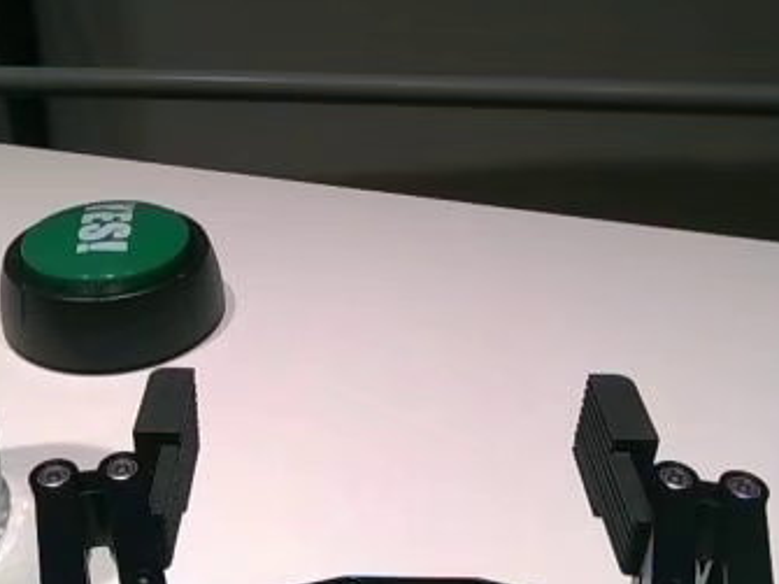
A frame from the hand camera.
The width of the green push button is 83 millimetres.
